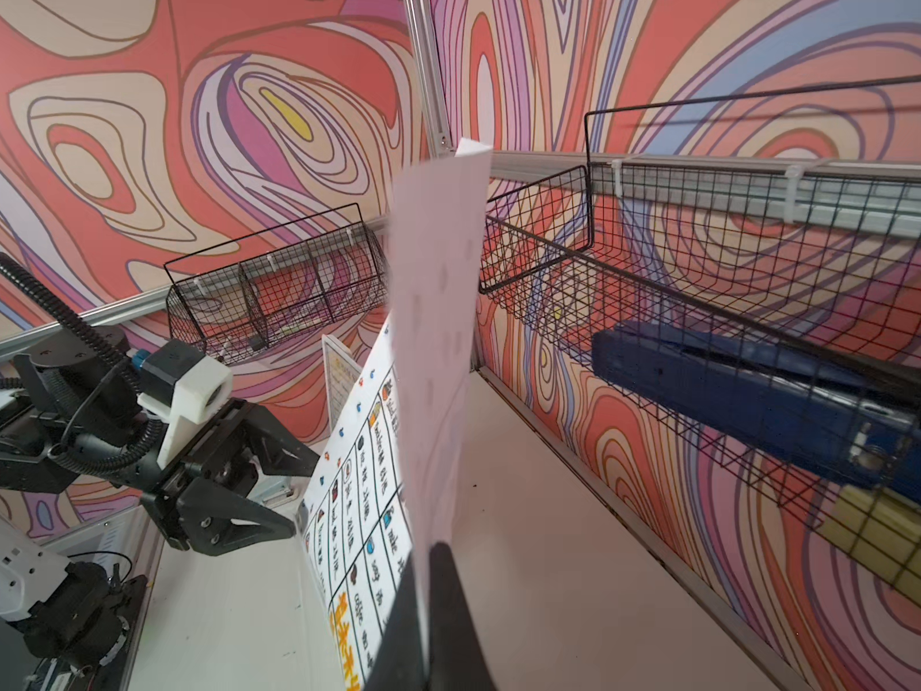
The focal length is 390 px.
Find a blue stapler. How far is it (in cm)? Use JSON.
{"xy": [792, 404], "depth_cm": 18.8}
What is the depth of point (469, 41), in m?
0.610
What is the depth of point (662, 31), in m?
0.351
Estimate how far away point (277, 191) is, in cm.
71.3
